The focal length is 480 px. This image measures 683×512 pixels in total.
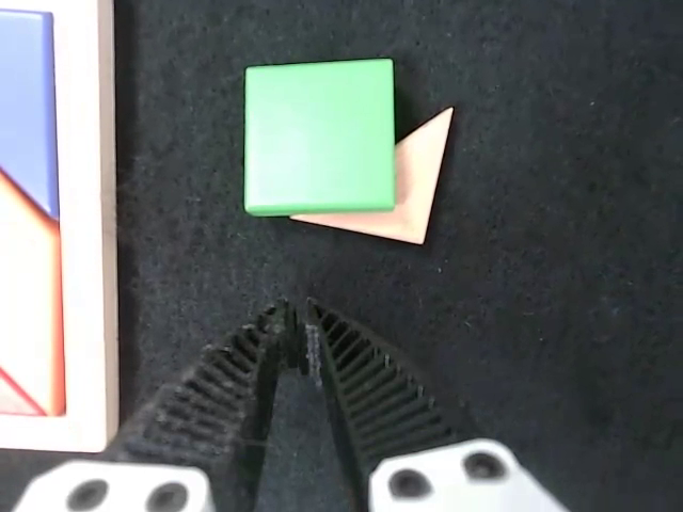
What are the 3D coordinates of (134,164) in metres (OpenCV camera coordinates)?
(-0.051, -0.021, 0.125)

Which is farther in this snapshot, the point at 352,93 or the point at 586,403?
the point at 586,403

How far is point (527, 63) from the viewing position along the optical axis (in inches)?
4.90

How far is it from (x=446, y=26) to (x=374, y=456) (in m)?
0.102

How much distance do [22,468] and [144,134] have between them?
10.0cm

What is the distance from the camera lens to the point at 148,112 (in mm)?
123

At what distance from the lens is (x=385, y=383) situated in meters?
0.099

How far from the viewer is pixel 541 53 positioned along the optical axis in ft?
0.408

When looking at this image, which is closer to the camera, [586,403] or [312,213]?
[312,213]

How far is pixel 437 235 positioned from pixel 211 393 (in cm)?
7.0

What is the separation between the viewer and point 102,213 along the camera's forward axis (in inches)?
4.86

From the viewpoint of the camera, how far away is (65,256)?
0.124 m

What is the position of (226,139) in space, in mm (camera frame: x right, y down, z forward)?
(-28, -28, 125)

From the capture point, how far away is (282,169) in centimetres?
11.2

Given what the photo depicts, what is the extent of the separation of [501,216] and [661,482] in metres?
0.096

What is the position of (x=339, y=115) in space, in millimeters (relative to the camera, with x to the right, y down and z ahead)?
(1, -30, 111)

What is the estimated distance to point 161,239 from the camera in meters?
0.128

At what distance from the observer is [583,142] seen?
0.421 ft

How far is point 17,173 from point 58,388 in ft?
0.186

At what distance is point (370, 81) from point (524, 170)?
0.160ft
